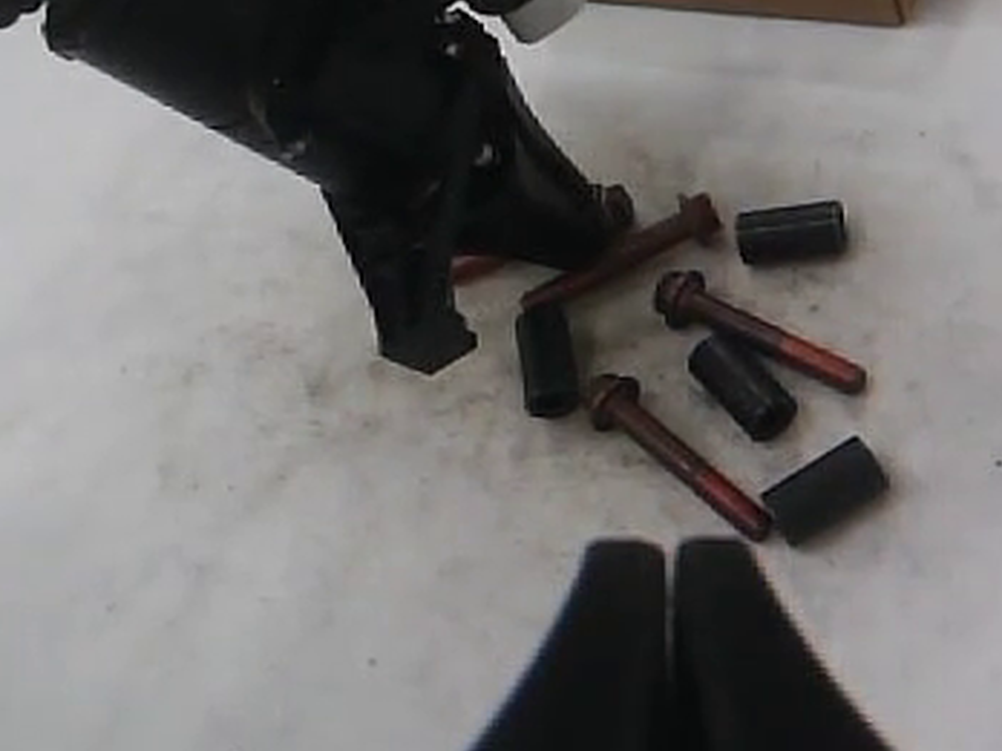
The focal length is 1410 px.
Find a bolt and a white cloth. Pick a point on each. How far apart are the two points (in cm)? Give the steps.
Bolt: at (617, 407), depth ≈ 43.9 cm
White cloth: at (142, 588), depth ≈ 47.0 cm
Offset in the image plane ≈ 17.0 cm
Depth offset = 47.0 - 43.9 = 3.1 cm
Distance = √(offset in the image plane² + depth offset²) = √(17.0² + 3.1²) = 17.3 cm
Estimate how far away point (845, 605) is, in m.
0.395
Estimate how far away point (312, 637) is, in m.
0.441
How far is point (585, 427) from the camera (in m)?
0.453
